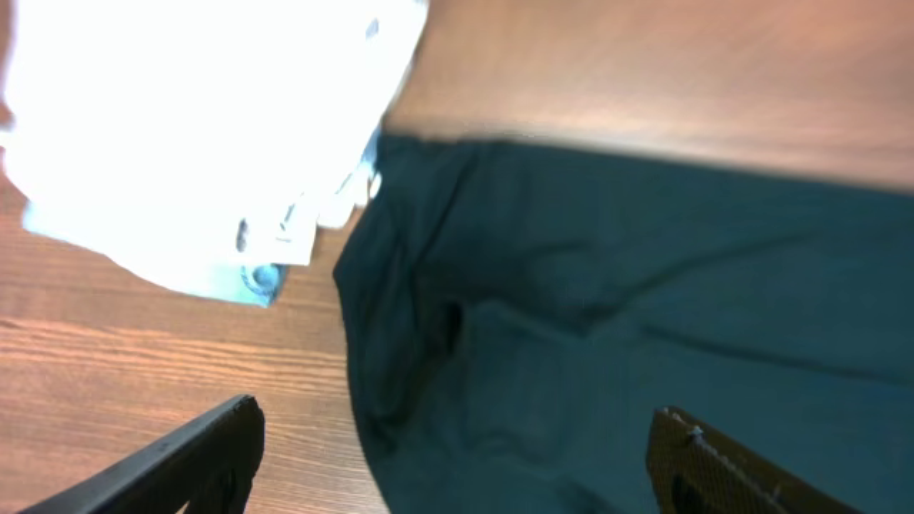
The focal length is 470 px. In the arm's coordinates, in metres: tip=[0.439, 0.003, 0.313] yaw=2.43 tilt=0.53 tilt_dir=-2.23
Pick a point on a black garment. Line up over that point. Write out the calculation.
Black garment: at (581, 290)
Going straight down, the gripper lands at: (466, 323)
Error right in the picture ≈ 0.100 m
Error up in the picture ≈ 0.029 m
Picture right, in the arm's axes = (cos(yaw), sin(yaw)) = (cos(2.43), sin(2.43)) = (-0.757, 0.653)
Picture up, in the arm's axes = (-sin(yaw), cos(yaw)) = (-0.653, -0.757)
Move = error right · picture right + error up · picture up = 0.100 · (-0.757, 0.653) + 0.029 · (-0.653, -0.757) = (-0.095, 0.043) m
Target = tip + move = (0.439, 0.003) + (-0.095, 0.043) = (0.344, 0.046) m
Distance to move = √((-0.095)² + 0.043²) = 0.104 m
Already lined up (within 0.02 m)? 0.104 ≥ 0.02, so no
